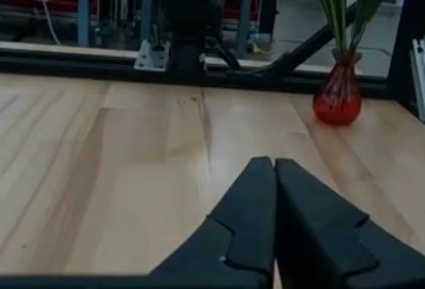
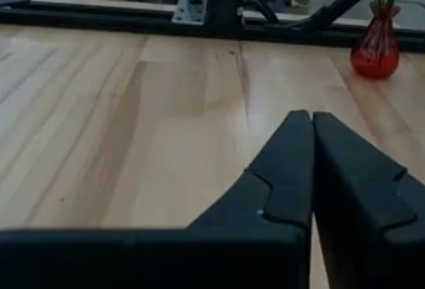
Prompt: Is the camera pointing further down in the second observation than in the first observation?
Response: yes

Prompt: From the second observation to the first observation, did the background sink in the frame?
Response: yes

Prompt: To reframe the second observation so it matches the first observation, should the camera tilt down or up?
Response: up

